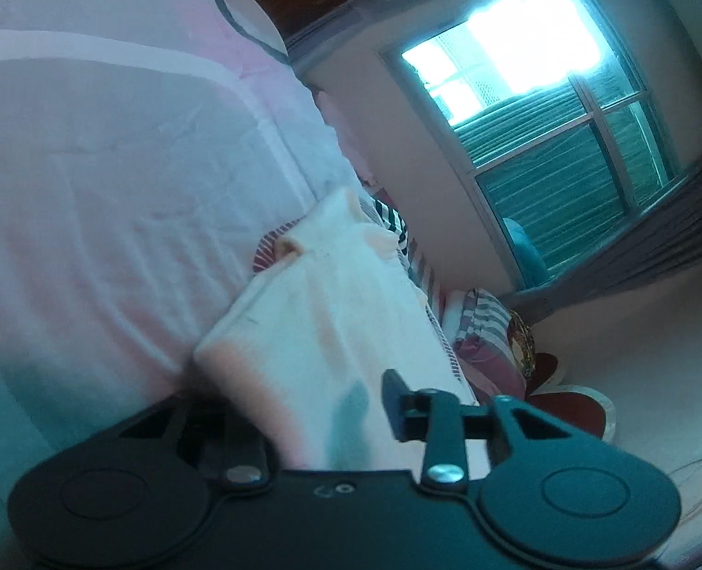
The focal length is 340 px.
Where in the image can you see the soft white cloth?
(317, 304)

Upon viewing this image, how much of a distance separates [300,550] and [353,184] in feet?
1.139

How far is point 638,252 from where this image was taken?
1526 mm

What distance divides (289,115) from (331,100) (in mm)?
1515

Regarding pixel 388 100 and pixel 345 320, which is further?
pixel 388 100

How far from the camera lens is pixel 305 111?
341 mm

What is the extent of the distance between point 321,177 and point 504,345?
4.485 ft

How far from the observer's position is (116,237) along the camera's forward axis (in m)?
0.101

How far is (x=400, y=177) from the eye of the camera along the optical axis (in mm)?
1807

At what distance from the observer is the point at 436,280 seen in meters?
1.907

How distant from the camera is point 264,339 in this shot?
0.372ft

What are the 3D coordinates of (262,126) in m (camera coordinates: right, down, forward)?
(-0.066, -0.120, 0.233)

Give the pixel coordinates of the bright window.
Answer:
(538, 120)

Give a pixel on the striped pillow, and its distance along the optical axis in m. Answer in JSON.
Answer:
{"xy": [481, 337], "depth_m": 1.410}

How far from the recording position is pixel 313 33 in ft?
4.771

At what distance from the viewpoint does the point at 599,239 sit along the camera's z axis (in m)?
1.693

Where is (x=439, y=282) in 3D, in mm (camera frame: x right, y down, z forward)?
(505, -15, 1938)

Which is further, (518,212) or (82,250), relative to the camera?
(518,212)

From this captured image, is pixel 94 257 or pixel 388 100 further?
pixel 388 100

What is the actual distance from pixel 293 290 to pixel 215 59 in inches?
7.95
